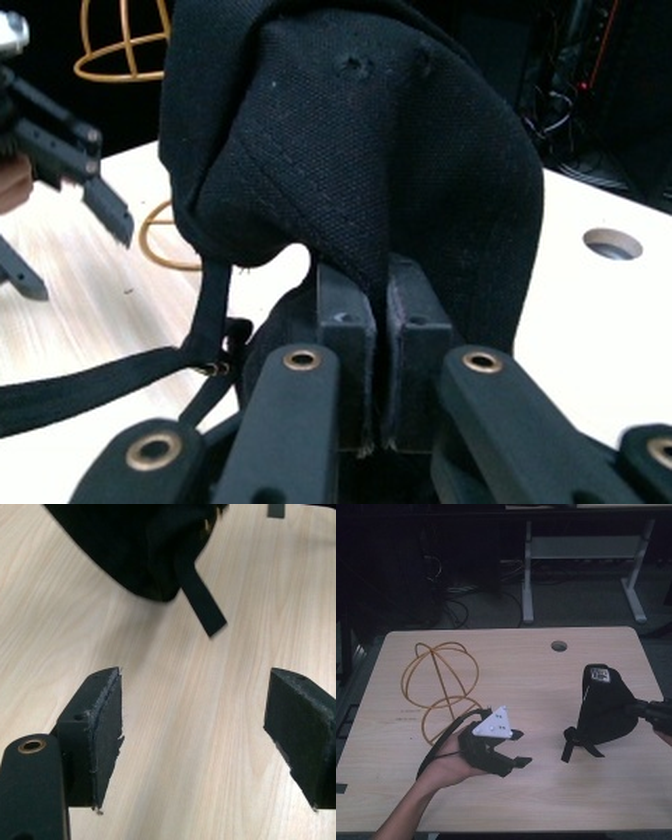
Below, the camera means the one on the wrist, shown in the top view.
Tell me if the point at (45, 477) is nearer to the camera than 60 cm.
Yes.
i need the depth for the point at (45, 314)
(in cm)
39.2 cm.
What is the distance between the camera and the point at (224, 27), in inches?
3.8 in.
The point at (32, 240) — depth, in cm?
48.3 cm.
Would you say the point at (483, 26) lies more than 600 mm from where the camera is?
Yes.
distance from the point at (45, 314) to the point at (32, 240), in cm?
13.5 cm.
